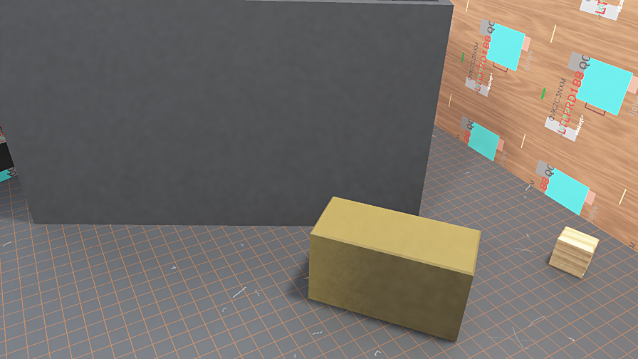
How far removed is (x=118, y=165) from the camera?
473 millimetres

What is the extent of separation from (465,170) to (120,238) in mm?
391

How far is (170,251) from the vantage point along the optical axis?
47.9 cm

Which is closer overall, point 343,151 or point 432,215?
point 343,151

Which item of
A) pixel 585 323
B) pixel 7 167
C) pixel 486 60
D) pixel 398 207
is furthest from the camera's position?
pixel 486 60

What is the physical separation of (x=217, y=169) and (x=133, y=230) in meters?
0.109

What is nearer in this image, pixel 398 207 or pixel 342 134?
pixel 342 134

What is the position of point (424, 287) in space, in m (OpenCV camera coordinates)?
(0.079, 0.080, 0.382)

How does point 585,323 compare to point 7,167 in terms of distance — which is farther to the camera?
point 7,167

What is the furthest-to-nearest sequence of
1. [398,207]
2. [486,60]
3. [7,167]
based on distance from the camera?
1. [486,60]
2. [7,167]
3. [398,207]

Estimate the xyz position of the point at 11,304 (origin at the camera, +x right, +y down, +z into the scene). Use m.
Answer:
(-0.252, 0.102, 0.420)

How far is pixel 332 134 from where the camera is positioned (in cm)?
46.1

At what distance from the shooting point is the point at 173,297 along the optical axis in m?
0.431

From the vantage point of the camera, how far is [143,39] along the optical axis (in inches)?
16.12

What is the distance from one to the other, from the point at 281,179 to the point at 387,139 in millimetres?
105

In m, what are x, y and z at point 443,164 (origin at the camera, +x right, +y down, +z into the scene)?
(0.151, -0.018, 0.625)

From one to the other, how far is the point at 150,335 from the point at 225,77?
0.214 m

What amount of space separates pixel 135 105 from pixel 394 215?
238 mm

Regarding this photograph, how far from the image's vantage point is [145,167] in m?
0.475

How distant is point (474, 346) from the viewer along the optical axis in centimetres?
39.8

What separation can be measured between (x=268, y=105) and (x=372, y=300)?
0.607 ft

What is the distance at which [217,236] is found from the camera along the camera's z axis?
500 millimetres

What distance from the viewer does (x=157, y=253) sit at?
0.477 meters
